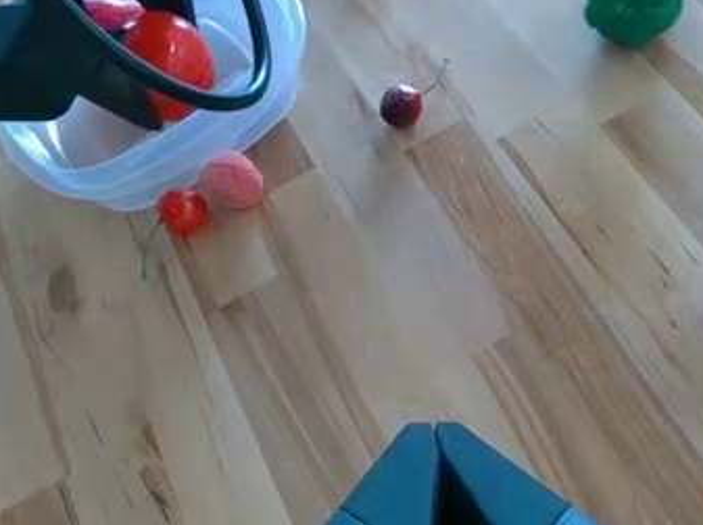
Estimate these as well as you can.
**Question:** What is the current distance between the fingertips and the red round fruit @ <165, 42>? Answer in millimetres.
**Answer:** about 266 millimeters

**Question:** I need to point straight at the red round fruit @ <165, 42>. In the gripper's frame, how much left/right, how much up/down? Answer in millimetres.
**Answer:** left: 103 millimeters / up: 73 millimeters

